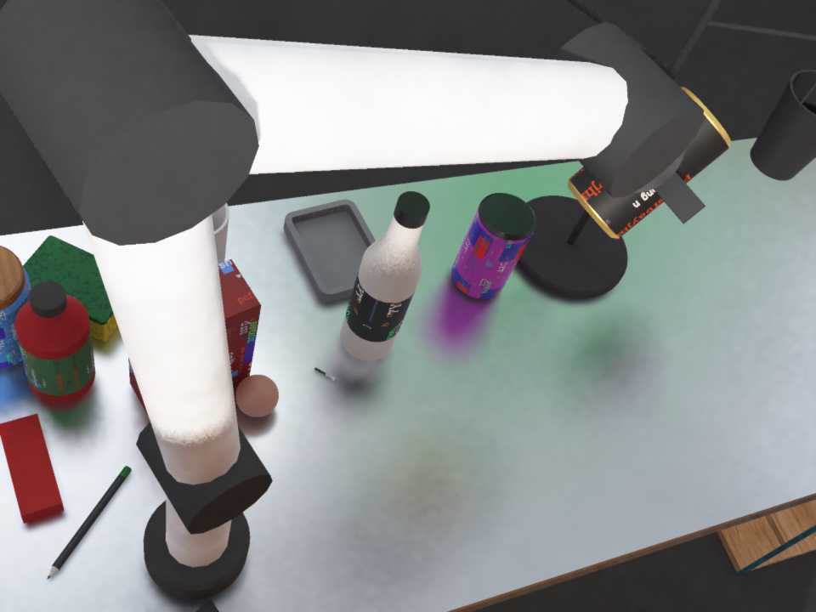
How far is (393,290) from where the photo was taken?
2.868ft

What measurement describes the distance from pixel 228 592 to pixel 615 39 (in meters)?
0.579

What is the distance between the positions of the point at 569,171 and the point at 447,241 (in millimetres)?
230

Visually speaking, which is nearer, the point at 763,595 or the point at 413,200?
the point at 413,200

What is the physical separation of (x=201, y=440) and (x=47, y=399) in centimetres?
38.1

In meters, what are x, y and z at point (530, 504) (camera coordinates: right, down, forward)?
(0.126, 0.204, 0.933)

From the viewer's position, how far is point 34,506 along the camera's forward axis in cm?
80.4

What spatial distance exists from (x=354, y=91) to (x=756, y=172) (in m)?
1.067

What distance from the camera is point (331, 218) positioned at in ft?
3.541

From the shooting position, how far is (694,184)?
125.9cm

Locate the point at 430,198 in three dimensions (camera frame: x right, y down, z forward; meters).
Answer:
(0.028, -0.135, 1.136)

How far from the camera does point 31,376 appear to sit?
2.800 feet

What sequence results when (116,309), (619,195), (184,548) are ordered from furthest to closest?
(184,548) → (619,195) → (116,309)

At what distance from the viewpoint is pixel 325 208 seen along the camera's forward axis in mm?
1068

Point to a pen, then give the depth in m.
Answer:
(89, 521), 0.818 m

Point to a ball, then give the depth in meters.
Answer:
(257, 395), 0.888 meters

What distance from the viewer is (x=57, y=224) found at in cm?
196.3

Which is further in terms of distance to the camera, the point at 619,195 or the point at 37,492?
the point at 37,492

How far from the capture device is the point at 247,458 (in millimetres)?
653
